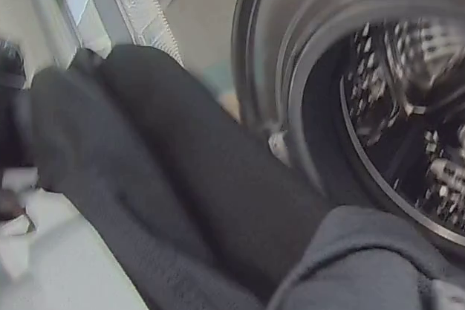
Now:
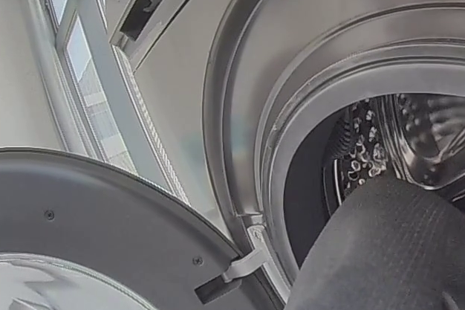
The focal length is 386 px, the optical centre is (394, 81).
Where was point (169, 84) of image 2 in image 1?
[199, 22]
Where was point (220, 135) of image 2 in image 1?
[246, 63]
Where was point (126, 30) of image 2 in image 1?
out of view
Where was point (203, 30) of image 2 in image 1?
out of view
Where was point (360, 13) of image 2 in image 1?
out of view
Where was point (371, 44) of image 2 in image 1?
out of view
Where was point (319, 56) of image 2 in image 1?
out of view
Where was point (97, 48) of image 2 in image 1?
out of view
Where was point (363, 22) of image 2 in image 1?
out of view
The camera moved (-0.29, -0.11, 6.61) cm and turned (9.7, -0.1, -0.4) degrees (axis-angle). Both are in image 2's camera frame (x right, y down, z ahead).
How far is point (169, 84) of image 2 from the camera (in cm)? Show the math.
Match in image 1: (199, 22)
Lens distortion: too large to triangulate
Depth by eye ~ 31.2 cm
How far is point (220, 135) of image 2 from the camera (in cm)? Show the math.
Match in image 1: (246, 63)
Lens distortion: too large to triangulate
Depth by eye ~ 29.7 cm
